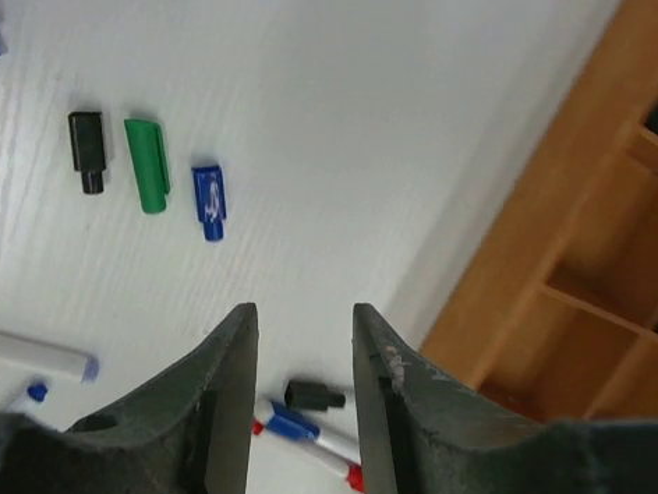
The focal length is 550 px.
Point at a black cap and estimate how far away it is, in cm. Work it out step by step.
Position in the image: (87, 133)
Opposite edges: (84, 112), (92, 193)
Apparent size = sqrt((92 - 84)^2 + (193 - 112)^2) = 81 px
True size: about 3.3 cm
Depth = focal length * true size / apparent size = 550 * 3.3 / 81 = 22.4 cm
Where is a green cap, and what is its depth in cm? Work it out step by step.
Position in the image: (145, 137)
Opposite edges: (141, 120), (159, 211)
Apparent size = sqrt((159 - 141)^2 + (211 - 120)^2) = 93 px
True size: about 3.9 cm
Depth = focal length * true size / apparent size = 550 * 3.9 / 93 = 23.1 cm
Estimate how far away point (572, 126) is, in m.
0.272
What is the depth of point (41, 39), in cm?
21.3
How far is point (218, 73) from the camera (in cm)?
23.4
